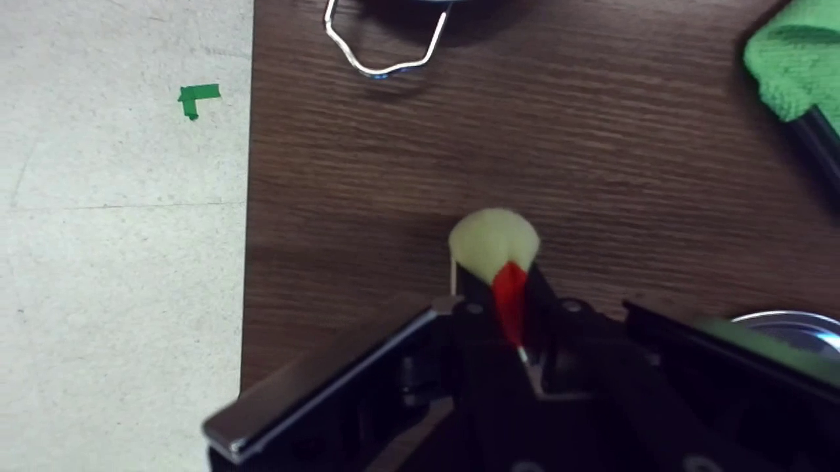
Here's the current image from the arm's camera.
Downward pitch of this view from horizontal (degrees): 75
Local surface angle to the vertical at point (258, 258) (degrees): 90
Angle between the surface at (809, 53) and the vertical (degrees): 84
